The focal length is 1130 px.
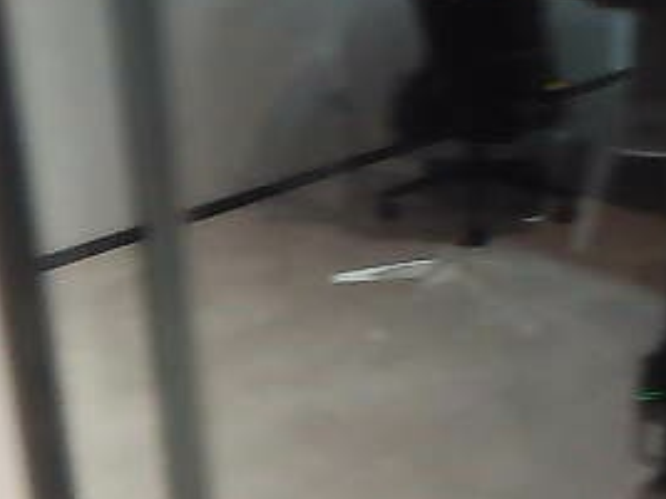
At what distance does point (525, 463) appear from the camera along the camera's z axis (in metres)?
1.284

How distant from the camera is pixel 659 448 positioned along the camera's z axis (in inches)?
45.38

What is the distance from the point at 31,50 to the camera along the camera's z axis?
0.609 m

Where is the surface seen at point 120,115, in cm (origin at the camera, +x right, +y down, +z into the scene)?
(-12.4, -7.8, 65.6)

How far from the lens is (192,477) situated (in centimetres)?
75.3

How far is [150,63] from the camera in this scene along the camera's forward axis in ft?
2.160

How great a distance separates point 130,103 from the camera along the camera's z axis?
25.83 inches

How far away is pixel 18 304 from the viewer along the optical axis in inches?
24.94

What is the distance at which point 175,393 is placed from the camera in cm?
72.6

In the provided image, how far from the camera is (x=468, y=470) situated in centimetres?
127.6

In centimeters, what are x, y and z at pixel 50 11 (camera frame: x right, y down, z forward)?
(-15.3, -13.0, 61.0)

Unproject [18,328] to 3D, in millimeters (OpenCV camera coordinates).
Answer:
(-178, 45, 637)
